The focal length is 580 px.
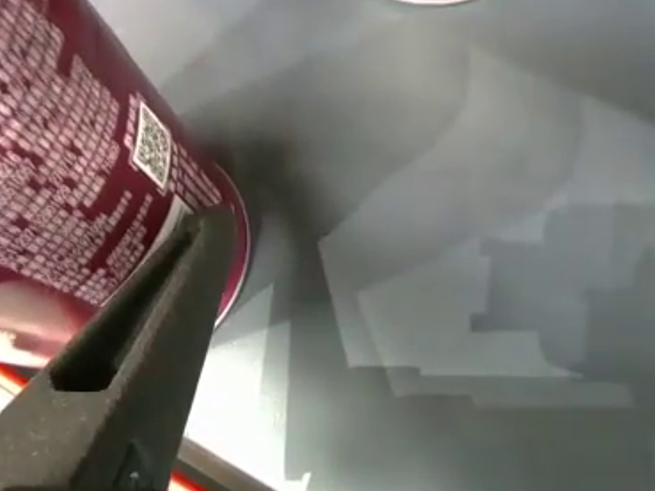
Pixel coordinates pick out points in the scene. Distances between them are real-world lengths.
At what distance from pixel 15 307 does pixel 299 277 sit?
0.067 metres

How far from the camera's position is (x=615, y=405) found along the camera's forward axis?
134 mm

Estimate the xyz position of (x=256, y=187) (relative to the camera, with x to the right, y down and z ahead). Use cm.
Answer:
(-1.9, -1.6, 16.5)

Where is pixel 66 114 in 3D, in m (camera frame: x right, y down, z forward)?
(-0.038, -0.020, 0.093)

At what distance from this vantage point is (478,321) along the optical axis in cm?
14.5

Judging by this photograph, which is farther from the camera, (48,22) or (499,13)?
(499,13)

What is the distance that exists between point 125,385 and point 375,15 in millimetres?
138

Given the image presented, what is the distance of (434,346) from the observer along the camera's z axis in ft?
0.473

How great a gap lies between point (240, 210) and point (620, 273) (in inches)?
4.02

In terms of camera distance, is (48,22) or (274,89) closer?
(48,22)

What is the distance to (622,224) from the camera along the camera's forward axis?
0.148 m

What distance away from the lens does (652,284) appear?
14.1 centimetres

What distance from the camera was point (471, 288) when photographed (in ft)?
0.485

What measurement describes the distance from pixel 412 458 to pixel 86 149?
0.096 metres

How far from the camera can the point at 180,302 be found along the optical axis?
0.326 feet

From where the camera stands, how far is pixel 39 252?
100mm

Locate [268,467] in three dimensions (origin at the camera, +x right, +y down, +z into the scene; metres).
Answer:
(-0.013, 0.053, 0.141)

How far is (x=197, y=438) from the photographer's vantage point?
5.79 inches

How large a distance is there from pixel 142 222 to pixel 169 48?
0.089 m

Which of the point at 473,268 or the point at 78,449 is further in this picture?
the point at 473,268

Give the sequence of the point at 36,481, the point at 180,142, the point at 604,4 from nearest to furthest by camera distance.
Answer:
the point at 36,481
the point at 180,142
the point at 604,4

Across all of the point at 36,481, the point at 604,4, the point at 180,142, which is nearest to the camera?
the point at 36,481

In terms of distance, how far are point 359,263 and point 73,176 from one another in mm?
76
